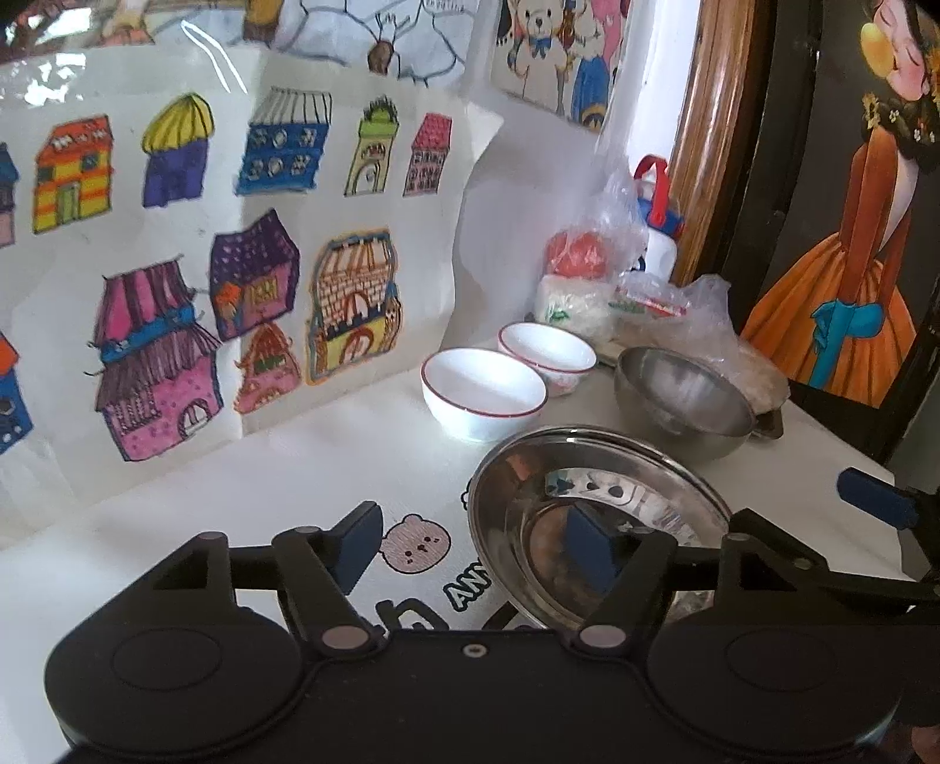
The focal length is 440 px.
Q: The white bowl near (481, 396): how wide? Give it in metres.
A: 0.086
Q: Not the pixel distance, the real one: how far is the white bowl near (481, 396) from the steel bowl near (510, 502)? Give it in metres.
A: 0.123
